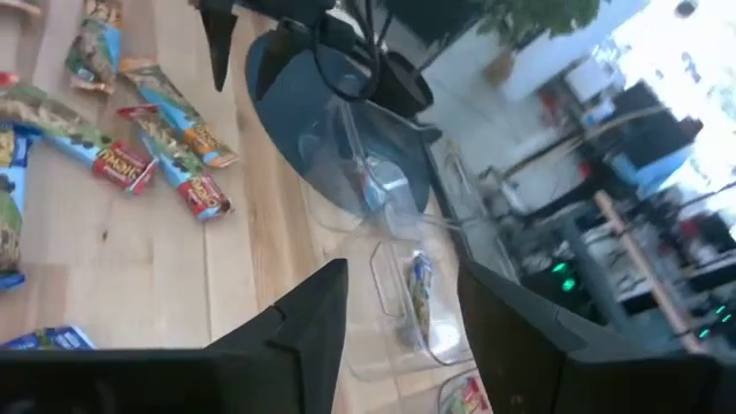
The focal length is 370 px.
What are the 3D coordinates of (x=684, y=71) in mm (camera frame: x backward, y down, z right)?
(-3071, -1145, 2618)

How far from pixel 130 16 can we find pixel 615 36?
160.87 inches

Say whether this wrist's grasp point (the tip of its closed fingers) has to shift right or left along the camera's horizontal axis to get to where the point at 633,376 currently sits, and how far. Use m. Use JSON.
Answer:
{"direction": "right", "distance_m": 0.022}

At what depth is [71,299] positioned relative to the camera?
245 mm

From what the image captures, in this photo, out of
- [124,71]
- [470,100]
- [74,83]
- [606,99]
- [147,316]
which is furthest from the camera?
[470,100]

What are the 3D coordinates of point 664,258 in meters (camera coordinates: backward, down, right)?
(-2.845, 0.370, 2.267)

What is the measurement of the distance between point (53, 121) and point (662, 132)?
353.1 cm

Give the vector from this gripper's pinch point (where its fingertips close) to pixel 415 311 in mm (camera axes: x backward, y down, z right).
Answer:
(-384, 115, 51)

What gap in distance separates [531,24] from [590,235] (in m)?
2.88

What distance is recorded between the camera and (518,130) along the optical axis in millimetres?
3580

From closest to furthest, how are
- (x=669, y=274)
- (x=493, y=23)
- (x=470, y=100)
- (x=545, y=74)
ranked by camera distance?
1. (x=493, y=23)
2. (x=669, y=274)
3. (x=545, y=74)
4. (x=470, y=100)

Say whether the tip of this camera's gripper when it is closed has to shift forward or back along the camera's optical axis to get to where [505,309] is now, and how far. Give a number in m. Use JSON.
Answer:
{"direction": "back", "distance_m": 0.032}

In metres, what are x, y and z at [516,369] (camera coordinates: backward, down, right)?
(-0.073, 0.031, 0.029)

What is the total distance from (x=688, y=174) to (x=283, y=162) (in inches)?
140.75

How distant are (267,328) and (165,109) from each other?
1.182 feet

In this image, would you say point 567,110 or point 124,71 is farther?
point 567,110

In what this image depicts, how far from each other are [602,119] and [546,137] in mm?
469

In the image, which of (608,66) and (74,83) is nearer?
(74,83)

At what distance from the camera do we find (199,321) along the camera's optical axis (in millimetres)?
295

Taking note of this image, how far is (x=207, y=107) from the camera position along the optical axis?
1.370 ft

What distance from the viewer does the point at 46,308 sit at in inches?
9.22

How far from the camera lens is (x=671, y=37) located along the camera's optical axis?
314.9 centimetres

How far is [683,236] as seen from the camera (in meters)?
2.86

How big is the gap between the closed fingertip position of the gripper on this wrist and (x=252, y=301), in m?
0.26

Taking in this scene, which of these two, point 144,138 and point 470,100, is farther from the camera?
point 470,100

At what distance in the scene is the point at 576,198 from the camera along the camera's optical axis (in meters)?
3.11

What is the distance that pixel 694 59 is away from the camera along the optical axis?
303.9 cm
